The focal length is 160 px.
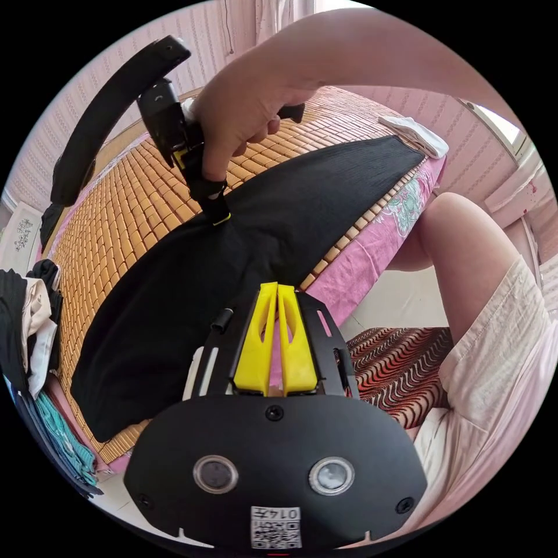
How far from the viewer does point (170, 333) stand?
0.173m

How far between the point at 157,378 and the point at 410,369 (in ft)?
1.459

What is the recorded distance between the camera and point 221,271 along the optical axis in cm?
19.7

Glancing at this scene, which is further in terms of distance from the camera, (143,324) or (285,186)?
(285,186)

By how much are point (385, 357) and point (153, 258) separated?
55.2cm

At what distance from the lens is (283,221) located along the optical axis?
21.6 centimetres

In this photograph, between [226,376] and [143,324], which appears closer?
[226,376]

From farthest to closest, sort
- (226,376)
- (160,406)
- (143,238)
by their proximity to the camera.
(143,238) > (160,406) > (226,376)

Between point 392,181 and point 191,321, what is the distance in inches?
17.05

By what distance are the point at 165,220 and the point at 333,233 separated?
0.285m

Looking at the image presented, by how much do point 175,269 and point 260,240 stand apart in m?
0.125

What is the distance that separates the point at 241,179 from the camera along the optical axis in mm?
259

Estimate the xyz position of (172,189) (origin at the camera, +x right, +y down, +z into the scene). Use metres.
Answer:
(-0.234, -0.203, 0.269)

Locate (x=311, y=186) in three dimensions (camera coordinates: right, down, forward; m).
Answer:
(0.049, -0.158, 0.234)

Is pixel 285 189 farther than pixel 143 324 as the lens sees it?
Yes

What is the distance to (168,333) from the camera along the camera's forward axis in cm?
17.3

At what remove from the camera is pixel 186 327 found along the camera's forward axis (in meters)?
0.178

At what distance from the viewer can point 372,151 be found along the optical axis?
273mm

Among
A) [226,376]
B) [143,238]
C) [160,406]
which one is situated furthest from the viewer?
[143,238]

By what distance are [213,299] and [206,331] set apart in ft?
0.133

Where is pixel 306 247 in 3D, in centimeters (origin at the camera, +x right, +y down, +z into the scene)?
(3.2, -4.7, 20.6)

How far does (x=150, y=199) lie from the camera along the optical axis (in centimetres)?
26.5

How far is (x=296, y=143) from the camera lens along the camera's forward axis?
284 millimetres
